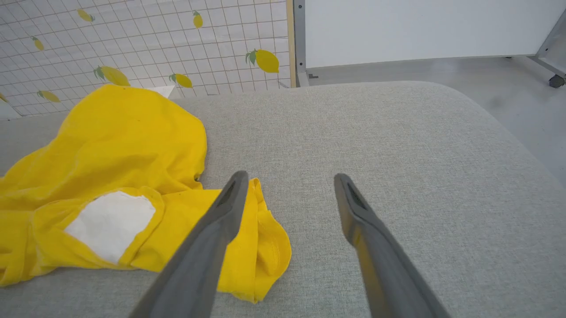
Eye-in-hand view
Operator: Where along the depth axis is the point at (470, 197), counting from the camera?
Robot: Around 213 mm.
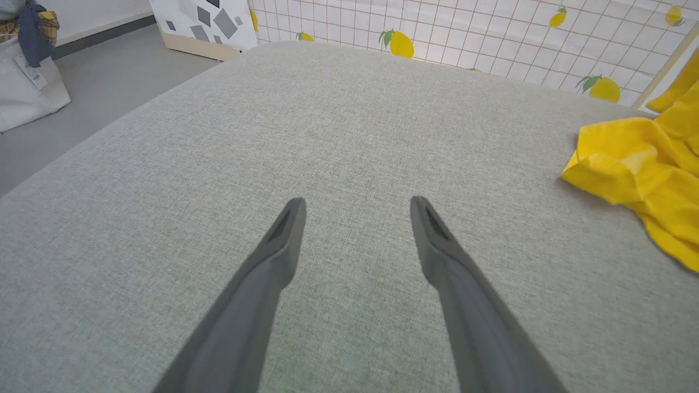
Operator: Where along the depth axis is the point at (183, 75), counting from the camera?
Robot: Around 1063 mm.
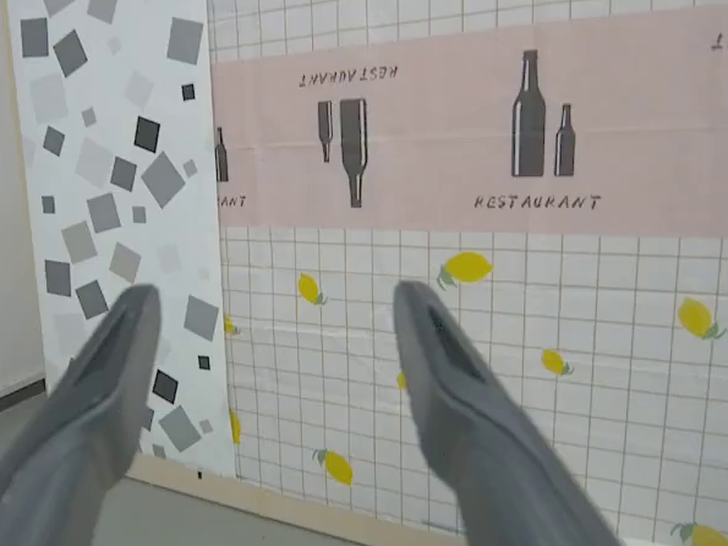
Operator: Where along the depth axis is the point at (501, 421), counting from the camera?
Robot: Around 81 mm.
